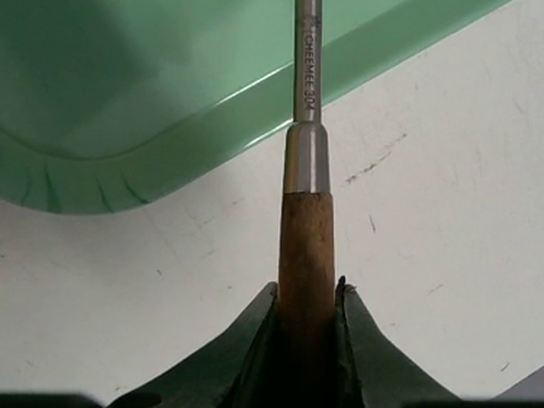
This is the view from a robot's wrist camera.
- How long would a straight line from the metal cake server at column 306, row 235 to the surface at column 524, row 283 be?
- Somewhere around 0.283 meters.
- Farther one, the metal cake server at column 306, row 235 or the surface at column 160, row 264?
- The surface at column 160, row 264 is more distant.
- Estimate the camera's range to the surface at column 524, row 283.
- About 0.347 meters.
- Which has more distance from the camera: the surface at column 502, row 188 or the surface at column 81, row 315?
- It's the surface at column 502, row 188.
- Which has the lower depth value, the surface at column 132, row 211 or the surface at column 512, row 106?
- The surface at column 132, row 211 is closer to the camera.
- How far into the scene is the surface at column 126, row 295, counting from the camera?
- 0.238 meters or so.
- I'm wondering how far the surface at column 126, row 295 is from the surface at column 502, row 188.
- Looks like 0.190 meters.
